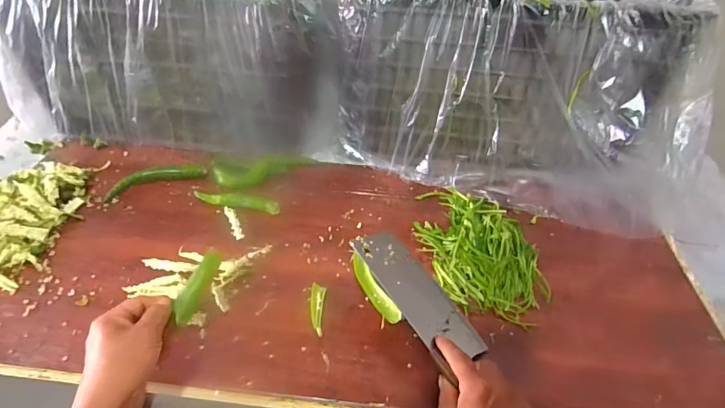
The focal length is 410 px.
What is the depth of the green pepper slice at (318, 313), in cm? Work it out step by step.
Edges: (321, 286), (317, 335)
Actual size ≈ 5.9 cm
Size in the image = sqrt((321 - 317)^2 + (335 - 286)^2) = 49 px
Depth = focal length * actual size / size in the image = 410 * 5.9 / 49 = 49.4 cm
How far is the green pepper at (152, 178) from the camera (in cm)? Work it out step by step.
Edges: (102, 199), (207, 171)
Actual size ≈ 16.8 cm
Size in the image = sqrt((207 - 102)^2 + (199 - 171)^2) = 109 px
Depth = focal length * actual size / size in the image = 410 * 16.8 / 109 = 63.2 cm
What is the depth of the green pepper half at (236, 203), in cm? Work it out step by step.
Edges: (193, 193), (279, 207)
Actual size ≈ 13.0 cm
Size in the image = sqrt((279 - 193)^2 + (207 - 193)^2) = 87 px
Depth = focal length * actual size / size in the image = 410 * 13.0 / 87 = 61.3 cm
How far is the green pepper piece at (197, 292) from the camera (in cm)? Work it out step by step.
Edges: (219, 255), (174, 322)
Actual size ≈ 8.4 cm
Size in the image = sqrt((219 - 174)^2 + (322 - 255)^2) = 81 px
Depth = focal length * actual size / size in the image = 410 * 8.4 / 81 = 42.5 cm
